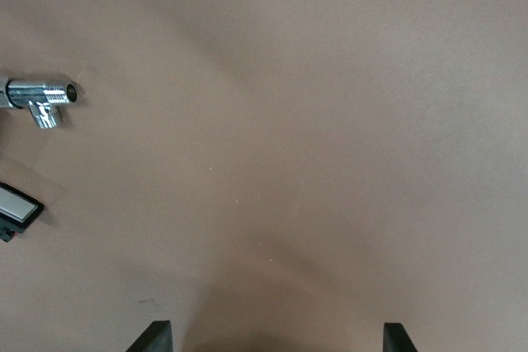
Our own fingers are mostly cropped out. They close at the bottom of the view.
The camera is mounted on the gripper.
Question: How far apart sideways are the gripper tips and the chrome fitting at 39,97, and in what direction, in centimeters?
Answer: 19.8 cm to the left

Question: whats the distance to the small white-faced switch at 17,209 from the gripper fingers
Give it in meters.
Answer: approx. 0.330 m

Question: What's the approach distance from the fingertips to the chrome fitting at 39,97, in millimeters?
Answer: approx. 133 mm

